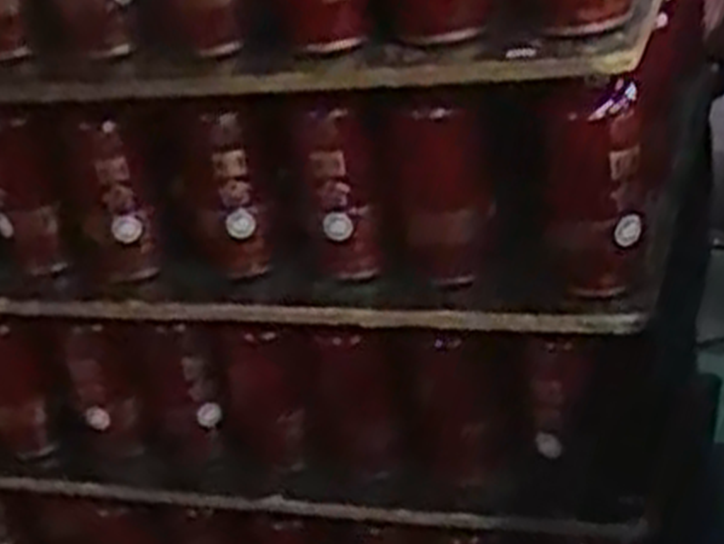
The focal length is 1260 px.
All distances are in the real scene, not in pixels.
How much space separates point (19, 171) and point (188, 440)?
29.8cm

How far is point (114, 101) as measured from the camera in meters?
1.07

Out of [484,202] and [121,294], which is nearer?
[484,202]

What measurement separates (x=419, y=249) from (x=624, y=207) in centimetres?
17.5

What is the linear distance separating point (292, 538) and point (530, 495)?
0.26 m

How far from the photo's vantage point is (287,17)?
3.267ft

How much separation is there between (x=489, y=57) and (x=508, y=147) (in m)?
0.08

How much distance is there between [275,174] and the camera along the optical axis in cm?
105.6

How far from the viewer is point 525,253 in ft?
3.39

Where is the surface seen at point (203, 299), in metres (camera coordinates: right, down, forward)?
(-0.142, 0.025, 1.124)

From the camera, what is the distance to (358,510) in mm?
1175

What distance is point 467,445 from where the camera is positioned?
1103mm

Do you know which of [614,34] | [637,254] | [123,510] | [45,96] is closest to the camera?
[614,34]

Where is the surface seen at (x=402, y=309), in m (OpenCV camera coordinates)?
(0.034, 0.032, 1.047)

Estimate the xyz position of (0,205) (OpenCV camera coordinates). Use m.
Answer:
(-0.339, -0.062, 1.185)

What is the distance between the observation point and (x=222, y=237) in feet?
3.63

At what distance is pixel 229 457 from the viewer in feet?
3.94

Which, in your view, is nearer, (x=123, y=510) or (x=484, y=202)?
(x=484, y=202)

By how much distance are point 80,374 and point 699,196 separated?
2.084 feet

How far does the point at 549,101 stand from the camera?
37.56 inches

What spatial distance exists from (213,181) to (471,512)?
0.37m

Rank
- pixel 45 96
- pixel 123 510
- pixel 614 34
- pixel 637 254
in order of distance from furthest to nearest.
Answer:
1. pixel 123 510
2. pixel 45 96
3. pixel 637 254
4. pixel 614 34

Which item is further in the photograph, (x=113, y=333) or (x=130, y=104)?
(x=113, y=333)
